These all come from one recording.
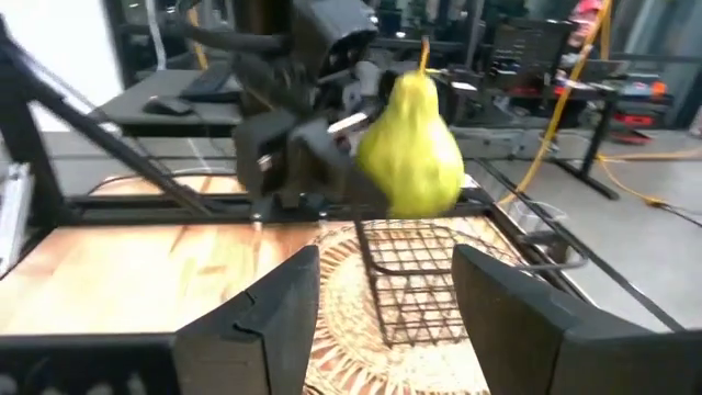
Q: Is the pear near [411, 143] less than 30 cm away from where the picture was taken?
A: Yes.
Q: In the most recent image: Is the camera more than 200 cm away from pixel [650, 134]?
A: Yes.
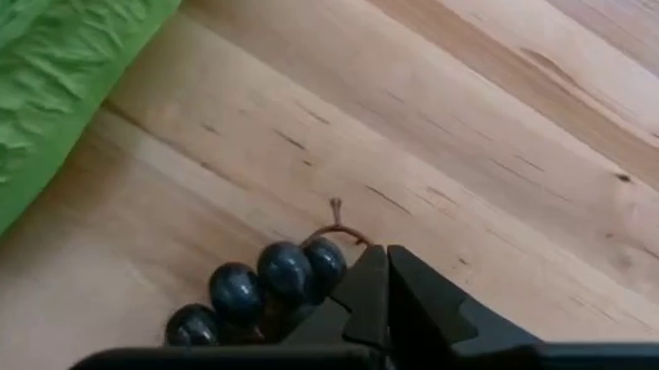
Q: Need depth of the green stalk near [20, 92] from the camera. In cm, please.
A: 11 cm.
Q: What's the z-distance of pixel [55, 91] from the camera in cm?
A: 12 cm.
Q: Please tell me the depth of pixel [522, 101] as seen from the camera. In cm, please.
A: 17 cm.
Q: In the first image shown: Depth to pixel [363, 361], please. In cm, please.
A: 37 cm.
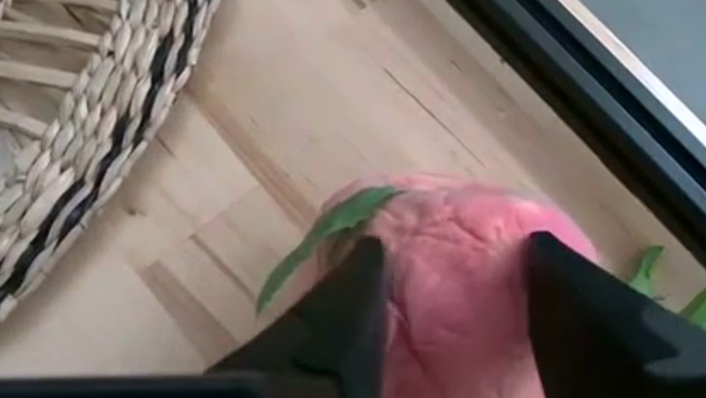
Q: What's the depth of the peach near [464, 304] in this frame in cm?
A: 10 cm.
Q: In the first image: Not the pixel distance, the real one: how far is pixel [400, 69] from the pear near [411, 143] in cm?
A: 13 cm.
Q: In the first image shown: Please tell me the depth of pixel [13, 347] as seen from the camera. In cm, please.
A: 3 cm.
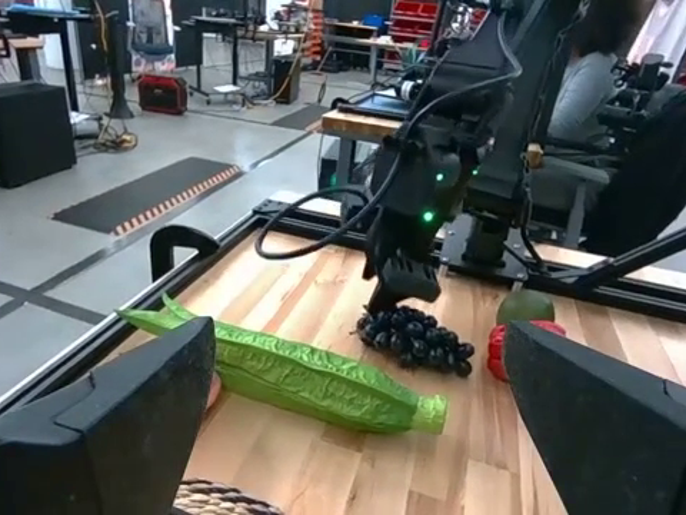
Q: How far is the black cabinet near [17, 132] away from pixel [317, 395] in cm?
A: 317 cm.
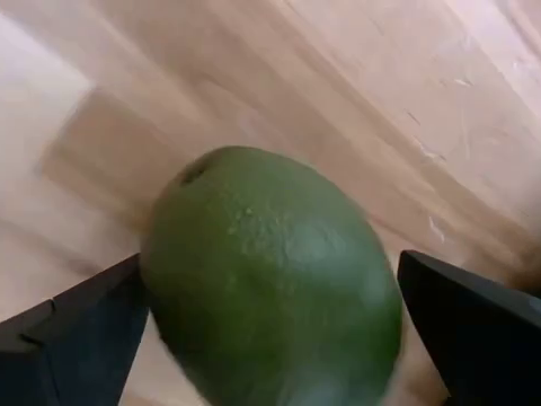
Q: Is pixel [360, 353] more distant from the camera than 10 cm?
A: No.
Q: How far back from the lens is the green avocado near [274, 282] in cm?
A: 7 cm.
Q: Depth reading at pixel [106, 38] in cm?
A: 10 cm.
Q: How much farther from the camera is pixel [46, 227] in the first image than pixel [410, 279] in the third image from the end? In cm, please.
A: 44 cm.
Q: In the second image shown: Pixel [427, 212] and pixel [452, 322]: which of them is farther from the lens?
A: Pixel [427, 212].
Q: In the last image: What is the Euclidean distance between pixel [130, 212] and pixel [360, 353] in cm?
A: 8 cm.
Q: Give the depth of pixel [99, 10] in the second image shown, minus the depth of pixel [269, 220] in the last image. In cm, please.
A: 4 cm.
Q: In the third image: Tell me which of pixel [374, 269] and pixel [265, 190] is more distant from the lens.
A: Pixel [265, 190].
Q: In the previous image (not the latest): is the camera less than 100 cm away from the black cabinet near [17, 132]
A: No.
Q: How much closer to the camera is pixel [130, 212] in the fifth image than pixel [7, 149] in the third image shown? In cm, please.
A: 4 cm.
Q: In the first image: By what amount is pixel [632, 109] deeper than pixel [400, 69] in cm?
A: 368 cm.
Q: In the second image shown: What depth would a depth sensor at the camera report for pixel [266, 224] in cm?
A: 16 cm.
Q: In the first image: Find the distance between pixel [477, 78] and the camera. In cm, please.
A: 221 cm.
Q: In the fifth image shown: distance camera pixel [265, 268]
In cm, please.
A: 7 cm.
